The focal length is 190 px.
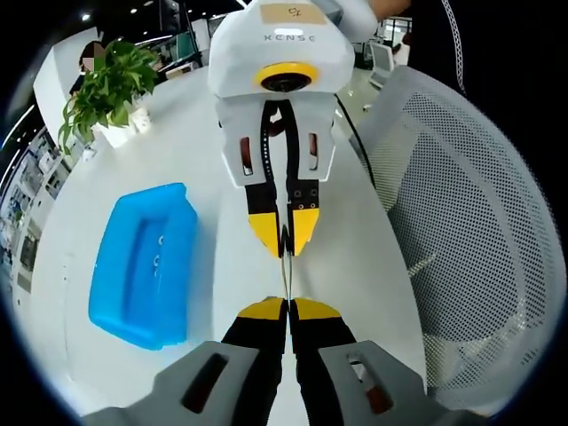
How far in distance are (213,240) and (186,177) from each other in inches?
5.10

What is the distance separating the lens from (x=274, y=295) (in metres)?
0.16

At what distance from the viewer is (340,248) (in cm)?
18.3

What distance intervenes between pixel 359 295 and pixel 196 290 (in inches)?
6.28

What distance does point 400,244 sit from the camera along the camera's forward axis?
0.21 metres

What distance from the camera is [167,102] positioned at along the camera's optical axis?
0.54m

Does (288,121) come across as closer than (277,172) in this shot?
Yes

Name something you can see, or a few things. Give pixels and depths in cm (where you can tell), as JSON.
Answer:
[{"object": "chair", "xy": [453, 223]}, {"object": "tweezers", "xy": [286, 271], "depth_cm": 17.3}]

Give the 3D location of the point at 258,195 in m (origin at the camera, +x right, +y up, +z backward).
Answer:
(-0.021, 0.013, -0.133)

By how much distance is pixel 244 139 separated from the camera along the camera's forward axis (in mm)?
120

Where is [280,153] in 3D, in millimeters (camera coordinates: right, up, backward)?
(-12, 92, -273)

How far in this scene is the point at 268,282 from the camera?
167mm

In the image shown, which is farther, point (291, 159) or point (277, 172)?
point (277, 172)

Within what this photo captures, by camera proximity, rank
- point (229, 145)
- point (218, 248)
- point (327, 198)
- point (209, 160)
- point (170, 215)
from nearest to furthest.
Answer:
point (229, 145)
point (170, 215)
point (218, 248)
point (327, 198)
point (209, 160)

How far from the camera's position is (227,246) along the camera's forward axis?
19.0 cm

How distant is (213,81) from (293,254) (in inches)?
5.43

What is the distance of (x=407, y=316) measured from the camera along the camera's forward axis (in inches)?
5.29

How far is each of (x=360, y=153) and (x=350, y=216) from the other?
0.14 m
